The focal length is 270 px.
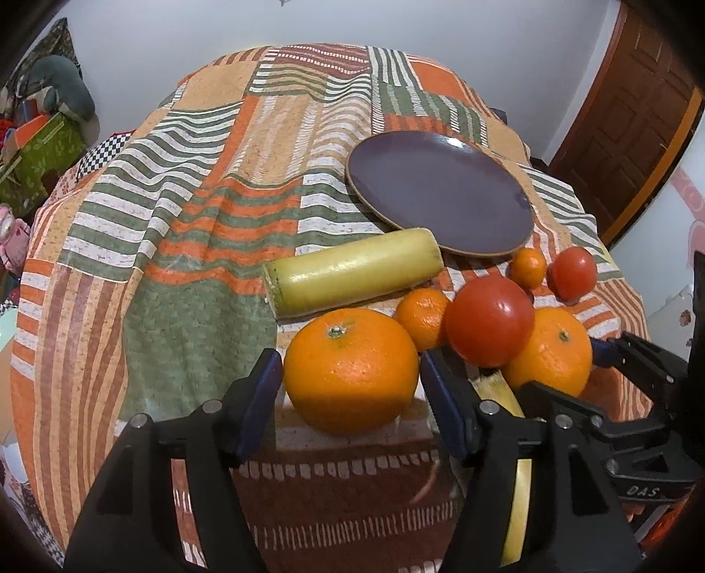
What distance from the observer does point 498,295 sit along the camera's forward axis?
121 millimetres

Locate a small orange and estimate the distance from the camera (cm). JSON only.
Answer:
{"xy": [420, 315], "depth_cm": 15.1}

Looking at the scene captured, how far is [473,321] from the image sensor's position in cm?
12.3

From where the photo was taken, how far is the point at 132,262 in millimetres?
167

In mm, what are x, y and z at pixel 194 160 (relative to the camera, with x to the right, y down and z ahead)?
(-176, -139, 242)

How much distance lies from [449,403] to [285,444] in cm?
8.6

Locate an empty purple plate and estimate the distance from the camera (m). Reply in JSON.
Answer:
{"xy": [440, 194], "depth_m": 0.251}

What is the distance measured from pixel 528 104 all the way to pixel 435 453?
2104mm

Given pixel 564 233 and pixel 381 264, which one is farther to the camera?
pixel 564 233

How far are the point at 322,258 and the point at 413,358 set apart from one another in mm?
83

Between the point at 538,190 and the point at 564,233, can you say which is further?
the point at 538,190

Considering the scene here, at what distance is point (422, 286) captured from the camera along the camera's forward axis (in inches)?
7.48

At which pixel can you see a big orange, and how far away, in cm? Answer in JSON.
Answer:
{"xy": [350, 370], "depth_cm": 9.7}

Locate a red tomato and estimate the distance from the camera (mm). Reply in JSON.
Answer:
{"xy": [488, 322], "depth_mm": 118}

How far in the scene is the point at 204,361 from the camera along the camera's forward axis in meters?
0.121

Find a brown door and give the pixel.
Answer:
[634, 115]

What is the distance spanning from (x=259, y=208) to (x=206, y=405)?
7.38 inches

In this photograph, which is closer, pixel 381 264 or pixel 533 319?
pixel 533 319

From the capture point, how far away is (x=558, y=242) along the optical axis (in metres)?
0.234

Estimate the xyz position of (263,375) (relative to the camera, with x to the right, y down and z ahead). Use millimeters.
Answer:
(-33, 33, 91)

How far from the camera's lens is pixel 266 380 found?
9.1cm

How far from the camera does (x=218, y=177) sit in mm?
234
